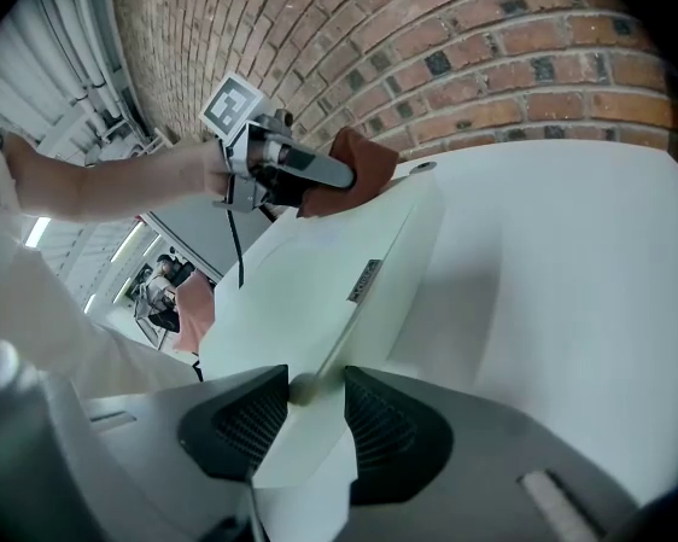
Tell me the distance from the camera to the pale green board near (321, 274). Reply in plain English.
Measured from the camera, the pale green board near (321, 274) is 5.9 inches away.
What's the range from the camera to the point at (325, 299)? Reply in plain English.
As far as I can tell, the point at (325, 299) is 5.2 inches from the camera.
Who's closer to the camera, the point at (443, 309) or the point at (331, 450)? Reply in plain English.
Comparing the point at (443, 309) with the point at (331, 450), the nearer to the camera is the point at (331, 450).
depth of the point at (275, 190)
Reply in plain English.
The camera is separated from the point at (275, 190) by 8.9 inches.
Of the two, the point at (448, 419) and the point at (250, 122), which is closest to the camera? Reply in plain English.
Looking at the point at (448, 419) and the point at (250, 122), the camera sits closer to the point at (448, 419).
From this vantage point, how far off is the point at (223, 181)? Reply in plain English.
The camera's distance to the point at (223, 181) comes out to 7.5 inches.
Q: distance between the point at (448, 419) and the pale green board near (321, 274)? Reply in plain English.
distance from the point at (448, 419) to the pale green board near (321, 274) is roughly 5.0 inches
Taking depth into account, what's the distance between the point at (223, 181) and the point at (331, 450)? Reply in plain English.
From the point at (223, 181) to the point at (331, 450) it is 11.6 inches.
